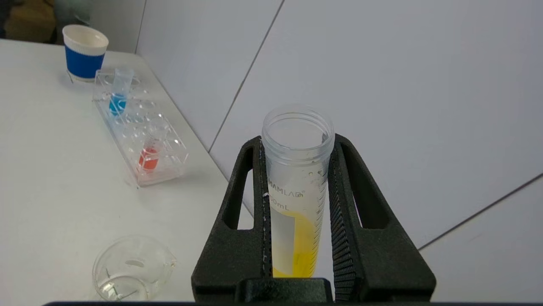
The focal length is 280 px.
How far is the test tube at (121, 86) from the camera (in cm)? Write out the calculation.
True size ≈ 9.6 cm
Edges: (116, 115), (125, 68)
Size in the image = √((125 - 116)² + (115 - 68)²) = 48 px
Distance from the camera = focal length × true size / size in the image = 280 × 9.6 / 48 = 56.0 cm
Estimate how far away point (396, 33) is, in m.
0.338
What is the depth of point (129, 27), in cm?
78.4
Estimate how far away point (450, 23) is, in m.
0.302
